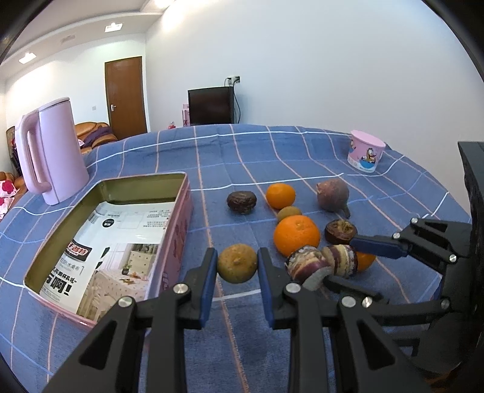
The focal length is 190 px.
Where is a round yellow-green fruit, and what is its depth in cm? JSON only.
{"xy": [237, 262], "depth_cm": 10.5}
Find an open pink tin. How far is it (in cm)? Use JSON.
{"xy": [181, 230], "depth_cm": 18.1}
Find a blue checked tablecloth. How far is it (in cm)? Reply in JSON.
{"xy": [242, 332], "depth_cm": 11.4}
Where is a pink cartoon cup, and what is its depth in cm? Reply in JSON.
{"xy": [366, 151], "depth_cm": 35.1}
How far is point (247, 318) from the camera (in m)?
0.124
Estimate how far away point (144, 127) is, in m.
3.656
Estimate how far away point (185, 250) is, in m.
0.184
